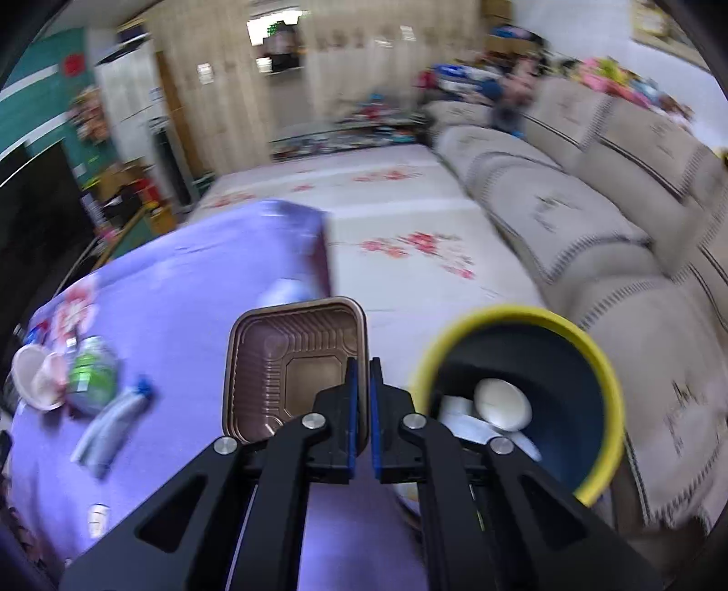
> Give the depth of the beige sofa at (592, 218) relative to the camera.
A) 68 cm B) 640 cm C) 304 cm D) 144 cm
A
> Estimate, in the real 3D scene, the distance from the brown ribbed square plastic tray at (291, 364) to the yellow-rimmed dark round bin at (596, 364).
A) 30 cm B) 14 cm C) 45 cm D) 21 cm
A
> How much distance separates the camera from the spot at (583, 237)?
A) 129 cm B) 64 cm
B
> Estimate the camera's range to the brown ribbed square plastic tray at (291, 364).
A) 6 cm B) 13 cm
B
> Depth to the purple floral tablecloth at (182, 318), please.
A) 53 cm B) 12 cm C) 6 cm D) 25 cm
D
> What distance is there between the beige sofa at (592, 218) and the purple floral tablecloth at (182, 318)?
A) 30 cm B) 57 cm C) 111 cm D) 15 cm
C
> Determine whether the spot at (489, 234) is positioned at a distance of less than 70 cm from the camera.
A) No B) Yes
A
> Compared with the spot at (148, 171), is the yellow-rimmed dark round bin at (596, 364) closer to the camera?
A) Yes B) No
A
